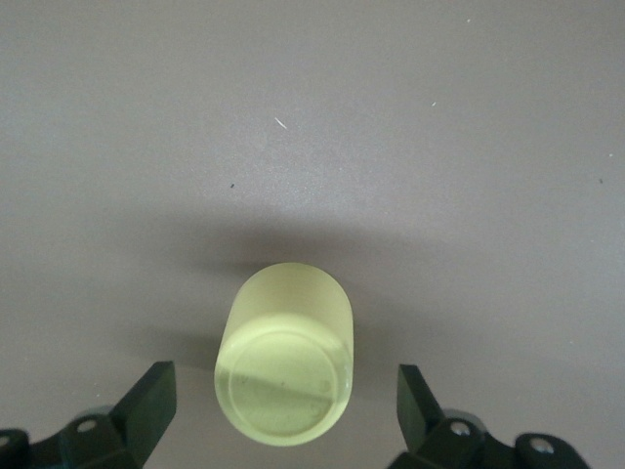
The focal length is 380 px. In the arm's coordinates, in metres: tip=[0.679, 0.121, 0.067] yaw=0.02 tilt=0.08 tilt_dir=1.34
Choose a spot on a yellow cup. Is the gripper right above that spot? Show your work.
Yellow cup: pixel (286, 354)
Spot straight below the gripper: (290, 373)
Error right in the picture ≈ -0.001 m
Error up in the picture ≈ 0.014 m
Picture right, in the arm's axes = (cos(yaw), sin(yaw)) = (cos(0.02), sin(0.02)) = (1.000, 0.020)
Picture up, in the arm's axes = (-sin(yaw), cos(yaw)) = (-0.020, 1.000)
Move = error right × picture right + error up × picture up = -0.001 × (1.000, 0.020) + 0.014 × (-0.020, 1.000) = (-0.001, 0.014) m
Target = tip + move = (0.679, 0.121) + (-0.001, 0.014) = (0.678, 0.135) m
Length of the move = √((-0.001)² + 0.014²) = 0.014 m
Lined up (within 0.02 m)? 0.014 < 0.02, so yes
